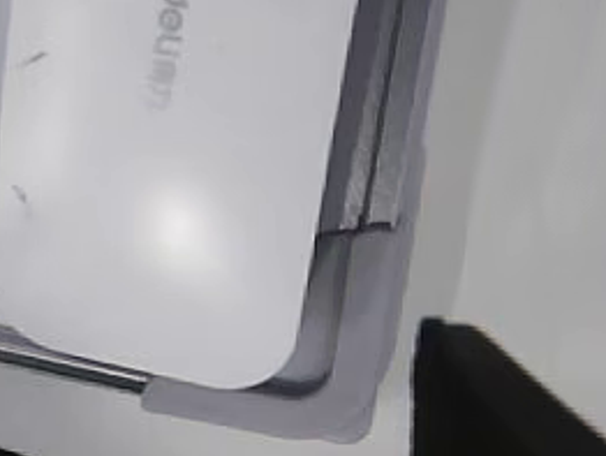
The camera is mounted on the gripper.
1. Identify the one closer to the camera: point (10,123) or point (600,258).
Looks like point (10,123).
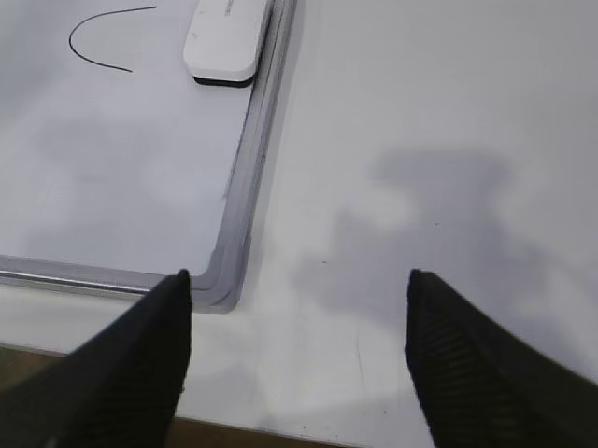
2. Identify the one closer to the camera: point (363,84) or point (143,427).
Looks like point (143,427).
